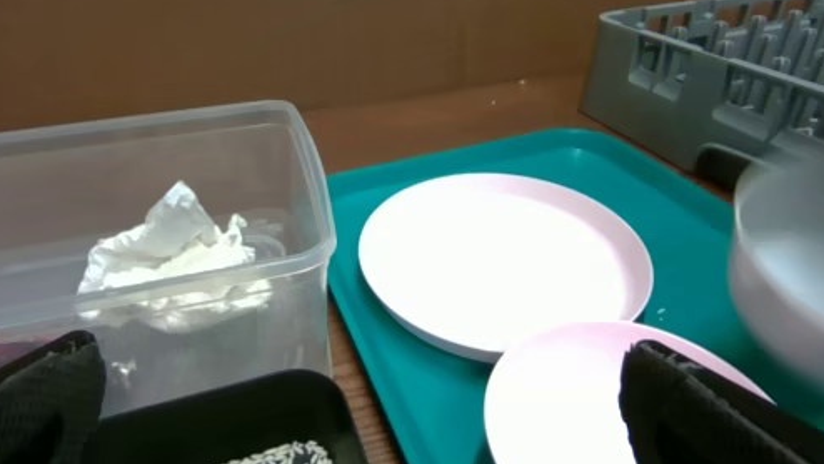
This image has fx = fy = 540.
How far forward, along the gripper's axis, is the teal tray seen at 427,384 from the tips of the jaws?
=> 0.139 m
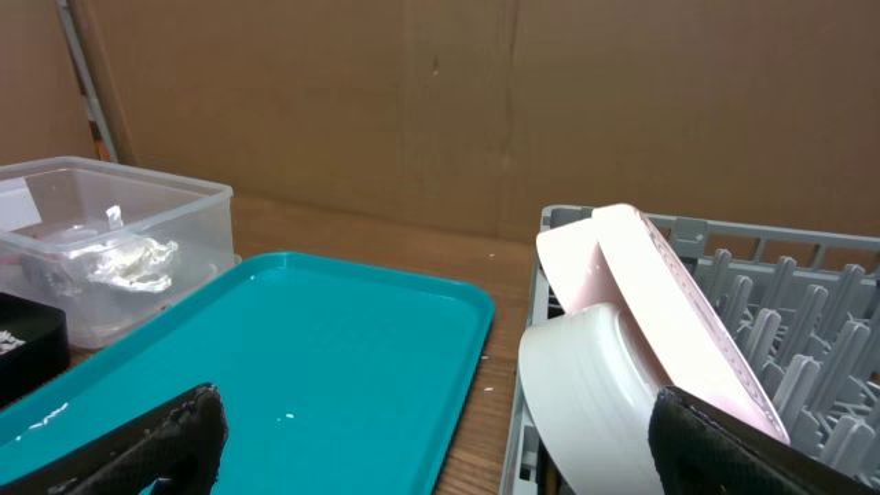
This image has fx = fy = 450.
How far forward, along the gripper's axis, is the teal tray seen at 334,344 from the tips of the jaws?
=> 0.262 m
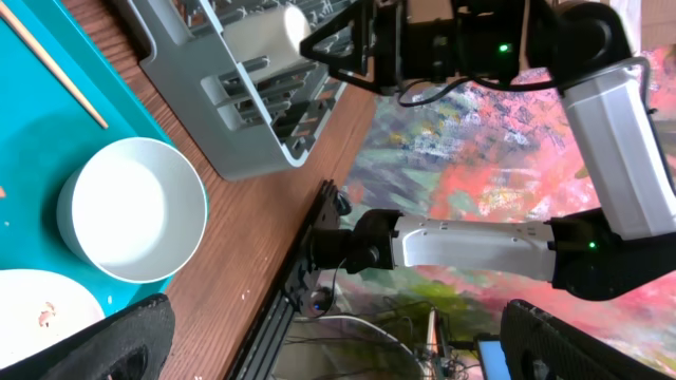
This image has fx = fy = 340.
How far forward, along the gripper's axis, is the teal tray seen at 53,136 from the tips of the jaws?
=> 0.185 m
